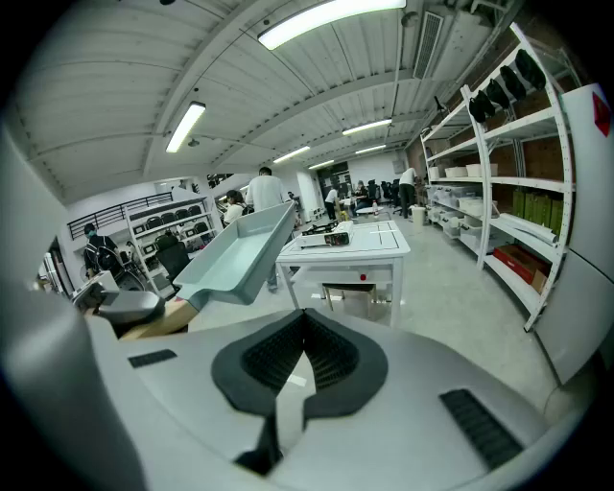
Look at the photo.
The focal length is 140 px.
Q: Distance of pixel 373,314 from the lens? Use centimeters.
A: 117.8 centimeters.
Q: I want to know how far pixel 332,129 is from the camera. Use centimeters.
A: 361.0 centimeters.
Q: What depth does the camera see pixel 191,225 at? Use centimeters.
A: 295.3 centimeters.
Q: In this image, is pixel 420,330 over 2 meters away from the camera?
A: No.
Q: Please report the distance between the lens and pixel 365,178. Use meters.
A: 5.662 meters.
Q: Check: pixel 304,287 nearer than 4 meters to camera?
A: Yes.
